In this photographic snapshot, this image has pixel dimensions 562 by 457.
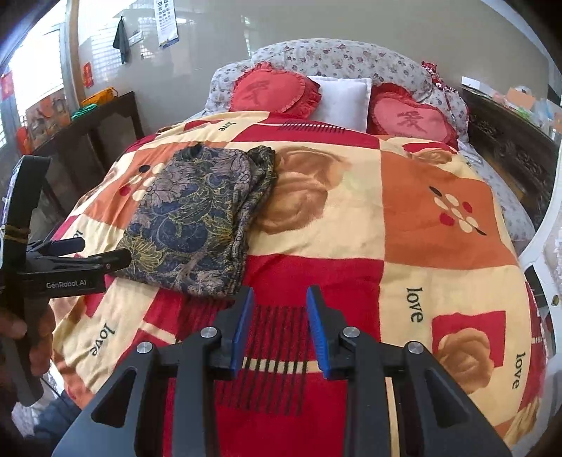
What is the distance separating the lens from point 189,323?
21.0cm

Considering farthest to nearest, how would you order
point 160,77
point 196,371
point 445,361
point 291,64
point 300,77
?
point 160,77
point 291,64
point 300,77
point 445,361
point 196,371

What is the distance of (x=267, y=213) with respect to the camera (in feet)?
1.030

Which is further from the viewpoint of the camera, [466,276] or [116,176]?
[116,176]

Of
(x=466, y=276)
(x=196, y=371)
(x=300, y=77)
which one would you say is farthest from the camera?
(x=300, y=77)

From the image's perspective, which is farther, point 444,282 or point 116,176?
point 116,176

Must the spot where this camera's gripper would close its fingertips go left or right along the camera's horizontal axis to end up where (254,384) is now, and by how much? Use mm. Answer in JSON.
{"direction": "left", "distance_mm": 27}

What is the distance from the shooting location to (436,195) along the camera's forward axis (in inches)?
12.47

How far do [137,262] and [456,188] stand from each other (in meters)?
0.596

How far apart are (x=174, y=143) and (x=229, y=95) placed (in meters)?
0.621

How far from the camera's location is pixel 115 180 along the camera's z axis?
40.3cm

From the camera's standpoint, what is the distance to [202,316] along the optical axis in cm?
21.4

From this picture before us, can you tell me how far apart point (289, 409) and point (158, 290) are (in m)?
0.207

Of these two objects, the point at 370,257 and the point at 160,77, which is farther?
the point at 160,77

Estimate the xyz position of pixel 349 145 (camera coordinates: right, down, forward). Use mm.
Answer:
(133, -181, 388)

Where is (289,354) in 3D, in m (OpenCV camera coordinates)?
(0.007, 0.113, 0.185)

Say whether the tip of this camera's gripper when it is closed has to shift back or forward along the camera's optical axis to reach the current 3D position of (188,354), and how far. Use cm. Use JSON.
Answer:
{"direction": "back", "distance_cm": 6.7}

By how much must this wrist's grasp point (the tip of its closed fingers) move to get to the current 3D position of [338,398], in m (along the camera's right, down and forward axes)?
(0.050, 0.109, 0.021)

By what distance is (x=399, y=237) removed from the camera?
276 mm

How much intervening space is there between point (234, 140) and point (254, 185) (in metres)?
0.183

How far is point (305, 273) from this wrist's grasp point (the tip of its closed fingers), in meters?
0.119

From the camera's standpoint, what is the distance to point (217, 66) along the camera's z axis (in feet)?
3.390

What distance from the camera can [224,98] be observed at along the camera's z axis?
88.9 centimetres

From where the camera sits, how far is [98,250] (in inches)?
11.10

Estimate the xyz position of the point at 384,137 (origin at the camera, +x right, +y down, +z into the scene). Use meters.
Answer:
(0.311, -0.300, 0.556)

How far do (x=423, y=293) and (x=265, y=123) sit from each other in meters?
0.513

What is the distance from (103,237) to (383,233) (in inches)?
18.55
